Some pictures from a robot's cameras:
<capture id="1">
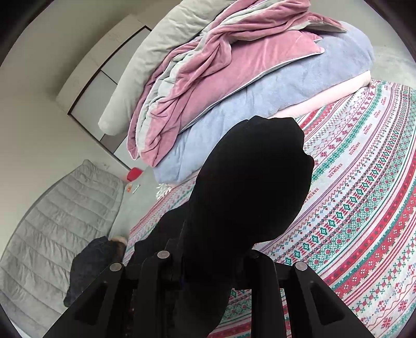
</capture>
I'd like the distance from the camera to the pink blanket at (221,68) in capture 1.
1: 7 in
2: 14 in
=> 2: 14 in
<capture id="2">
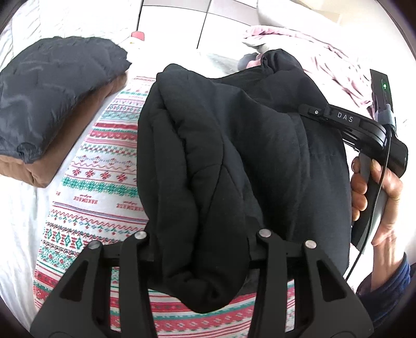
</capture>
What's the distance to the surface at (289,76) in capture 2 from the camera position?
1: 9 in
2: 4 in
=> 1: 9 in
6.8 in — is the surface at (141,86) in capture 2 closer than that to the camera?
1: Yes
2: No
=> 2: No
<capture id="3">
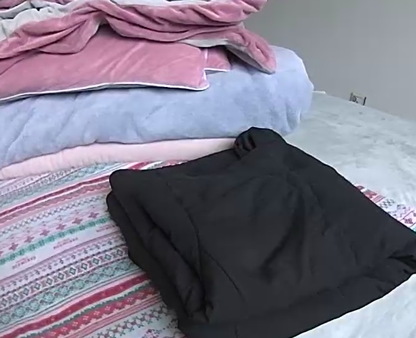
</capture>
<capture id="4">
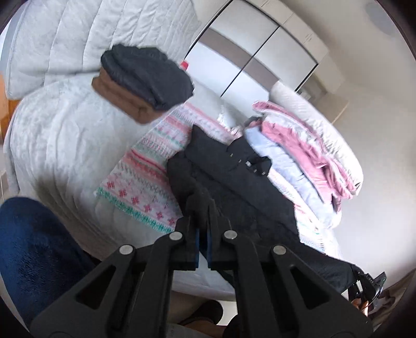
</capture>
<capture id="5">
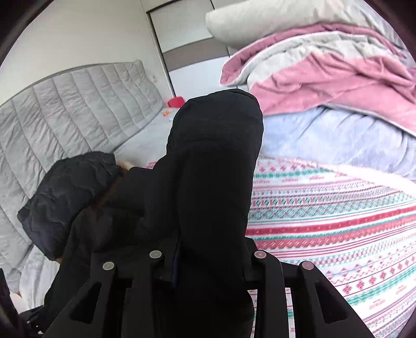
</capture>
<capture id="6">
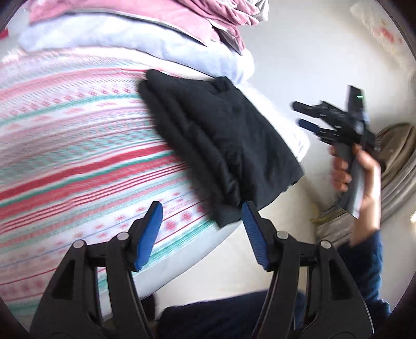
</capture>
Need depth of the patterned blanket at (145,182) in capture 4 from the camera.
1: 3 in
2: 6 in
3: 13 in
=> 3: 13 in
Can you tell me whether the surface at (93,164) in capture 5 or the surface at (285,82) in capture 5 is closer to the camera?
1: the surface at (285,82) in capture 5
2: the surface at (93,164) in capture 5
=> 1: the surface at (285,82) in capture 5
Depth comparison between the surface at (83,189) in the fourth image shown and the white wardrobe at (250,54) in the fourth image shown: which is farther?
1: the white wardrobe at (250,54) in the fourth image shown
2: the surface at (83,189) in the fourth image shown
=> 1: the white wardrobe at (250,54) in the fourth image shown
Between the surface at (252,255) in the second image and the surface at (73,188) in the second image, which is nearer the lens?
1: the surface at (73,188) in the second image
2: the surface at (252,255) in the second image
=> 2: the surface at (252,255) in the second image
